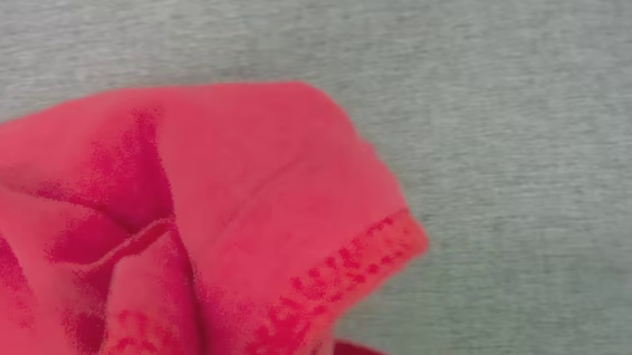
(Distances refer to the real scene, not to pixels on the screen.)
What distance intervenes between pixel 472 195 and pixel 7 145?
139 millimetres

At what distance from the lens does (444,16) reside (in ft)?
0.589

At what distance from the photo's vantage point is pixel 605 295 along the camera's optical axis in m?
0.168

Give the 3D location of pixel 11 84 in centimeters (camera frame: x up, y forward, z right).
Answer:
(3.3, 17.7, -10.4)

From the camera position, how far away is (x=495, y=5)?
180mm

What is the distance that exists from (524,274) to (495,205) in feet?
0.068

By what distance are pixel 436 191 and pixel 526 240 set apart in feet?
0.092

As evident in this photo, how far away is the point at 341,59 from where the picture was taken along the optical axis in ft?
0.582

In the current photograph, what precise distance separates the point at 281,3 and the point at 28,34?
8.8cm

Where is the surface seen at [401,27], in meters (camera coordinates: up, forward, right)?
(0.046, 0.179, 0.026)

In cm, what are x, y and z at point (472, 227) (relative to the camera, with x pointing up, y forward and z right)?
(-1.5, 17.0, 4.5)

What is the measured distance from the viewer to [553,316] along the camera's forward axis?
16.8 centimetres

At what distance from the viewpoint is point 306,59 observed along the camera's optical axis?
177 millimetres

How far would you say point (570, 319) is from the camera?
0.550ft

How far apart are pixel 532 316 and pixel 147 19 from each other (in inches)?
5.86

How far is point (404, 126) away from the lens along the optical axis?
0.174 m

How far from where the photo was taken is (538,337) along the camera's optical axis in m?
0.167
